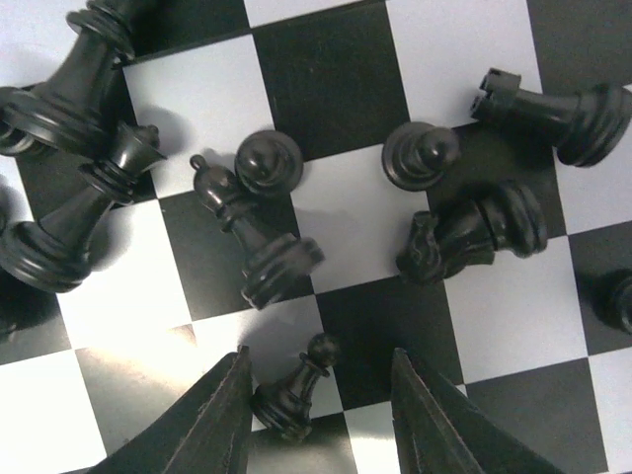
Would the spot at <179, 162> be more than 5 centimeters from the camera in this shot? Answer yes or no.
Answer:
Yes
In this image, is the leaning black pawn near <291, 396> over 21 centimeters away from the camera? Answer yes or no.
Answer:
No
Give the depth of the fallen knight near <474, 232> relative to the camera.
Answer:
I'd estimate 8.2 centimeters.
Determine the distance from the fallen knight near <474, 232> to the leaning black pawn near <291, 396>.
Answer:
Approximately 5.6 centimeters.
